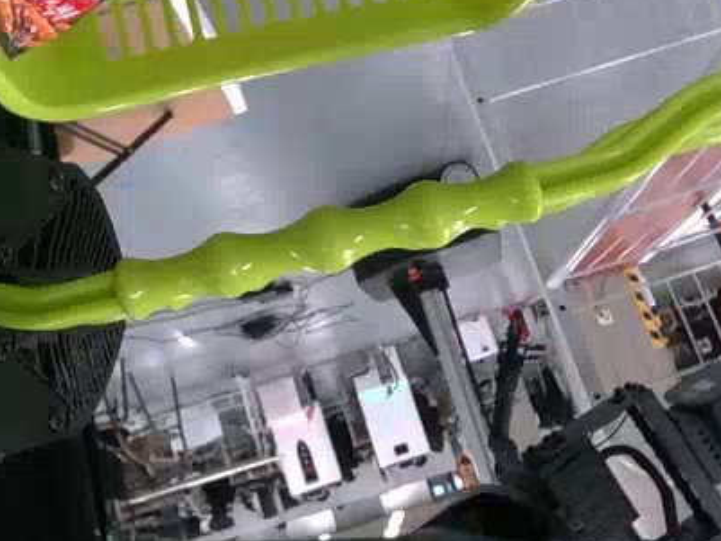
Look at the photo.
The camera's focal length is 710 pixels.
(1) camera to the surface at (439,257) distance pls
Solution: 273.3cm
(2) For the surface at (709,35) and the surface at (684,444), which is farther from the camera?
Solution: The surface at (709,35)
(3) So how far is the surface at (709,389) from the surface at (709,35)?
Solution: 41.7cm
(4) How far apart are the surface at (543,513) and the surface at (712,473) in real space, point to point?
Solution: 9.9cm
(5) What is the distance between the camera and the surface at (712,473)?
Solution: 39.9cm
